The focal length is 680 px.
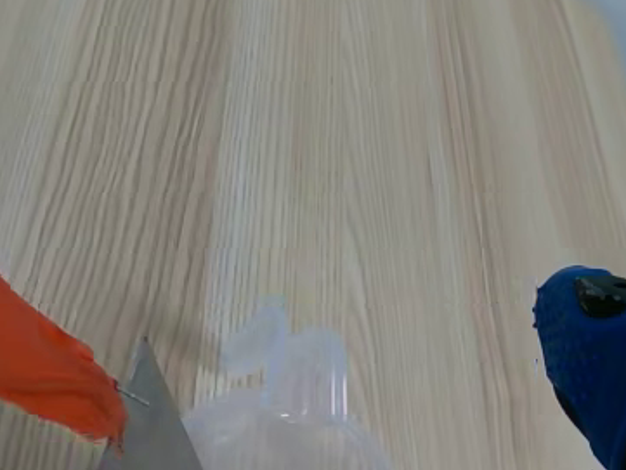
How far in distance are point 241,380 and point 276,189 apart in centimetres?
11.0

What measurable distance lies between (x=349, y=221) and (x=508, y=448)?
14.7cm

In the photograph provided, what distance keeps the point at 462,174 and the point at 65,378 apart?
37.9 centimetres

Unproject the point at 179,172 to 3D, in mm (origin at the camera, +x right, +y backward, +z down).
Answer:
(-66, -339, -31)

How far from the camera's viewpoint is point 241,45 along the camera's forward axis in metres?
0.406

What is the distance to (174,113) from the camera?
35.6cm

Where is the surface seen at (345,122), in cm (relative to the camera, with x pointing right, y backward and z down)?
(2.0, -41.5, -6.8)

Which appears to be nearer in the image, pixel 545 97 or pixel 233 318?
pixel 233 318

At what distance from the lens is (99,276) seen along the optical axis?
0.291 meters

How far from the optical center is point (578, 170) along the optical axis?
1.688ft

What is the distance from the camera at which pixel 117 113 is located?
33.9 centimetres

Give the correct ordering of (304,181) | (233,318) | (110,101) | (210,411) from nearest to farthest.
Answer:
(210,411)
(233,318)
(110,101)
(304,181)

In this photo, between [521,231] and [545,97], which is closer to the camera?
[521,231]

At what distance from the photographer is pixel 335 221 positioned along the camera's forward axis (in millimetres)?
370

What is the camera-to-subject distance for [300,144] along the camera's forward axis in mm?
387

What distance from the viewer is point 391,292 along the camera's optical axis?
0.363m

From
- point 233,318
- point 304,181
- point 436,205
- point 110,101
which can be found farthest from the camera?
point 436,205

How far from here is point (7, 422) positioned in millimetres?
245

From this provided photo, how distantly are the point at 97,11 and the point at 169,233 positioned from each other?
0.136 m

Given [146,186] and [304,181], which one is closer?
[146,186]

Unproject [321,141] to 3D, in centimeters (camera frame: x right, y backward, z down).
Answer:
(0.5, -39.7, -5.4)

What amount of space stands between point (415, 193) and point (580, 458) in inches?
7.01

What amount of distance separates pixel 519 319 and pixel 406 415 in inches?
4.37
